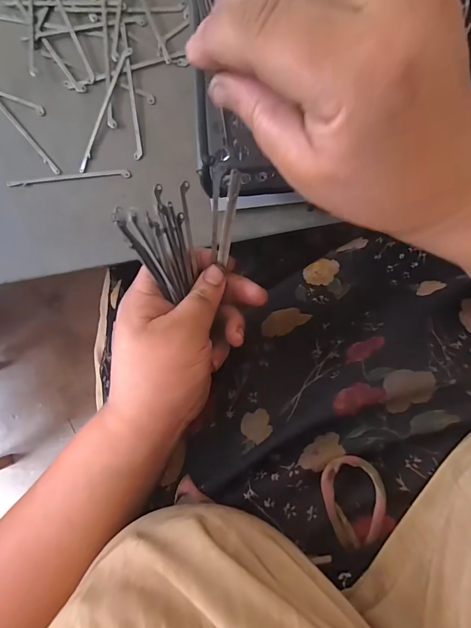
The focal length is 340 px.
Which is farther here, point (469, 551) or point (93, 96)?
point (93, 96)

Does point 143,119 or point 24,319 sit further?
point 24,319

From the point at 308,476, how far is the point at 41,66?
15.39 inches

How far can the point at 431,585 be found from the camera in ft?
0.487

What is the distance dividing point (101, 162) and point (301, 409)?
271mm

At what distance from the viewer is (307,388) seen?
232 millimetres

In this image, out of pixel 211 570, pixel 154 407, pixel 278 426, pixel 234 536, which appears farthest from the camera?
pixel 278 426

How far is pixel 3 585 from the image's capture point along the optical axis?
20.6 cm

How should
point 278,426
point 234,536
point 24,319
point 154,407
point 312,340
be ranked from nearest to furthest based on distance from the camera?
point 234,536
point 154,407
point 278,426
point 312,340
point 24,319

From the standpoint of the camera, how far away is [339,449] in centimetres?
20.2

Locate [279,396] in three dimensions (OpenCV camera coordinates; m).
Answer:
(0.030, 0.057, 0.235)

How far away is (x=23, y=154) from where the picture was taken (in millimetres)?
306

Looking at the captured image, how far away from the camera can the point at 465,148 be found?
0.443 feet

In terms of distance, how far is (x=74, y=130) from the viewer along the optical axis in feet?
0.997

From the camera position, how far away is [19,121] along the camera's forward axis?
1.002 ft

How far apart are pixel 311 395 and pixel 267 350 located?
51 millimetres

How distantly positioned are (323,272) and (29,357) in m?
0.825

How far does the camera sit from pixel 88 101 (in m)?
0.302

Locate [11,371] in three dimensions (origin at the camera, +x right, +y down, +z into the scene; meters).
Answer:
(-0.565, 0.145, 0.860)

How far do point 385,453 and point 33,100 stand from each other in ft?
1.309

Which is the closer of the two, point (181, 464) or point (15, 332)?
point (181, 464)

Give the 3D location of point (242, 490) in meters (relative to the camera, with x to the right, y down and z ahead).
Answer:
(0.005, 0.110, 0.213)

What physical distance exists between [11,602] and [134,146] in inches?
13.22
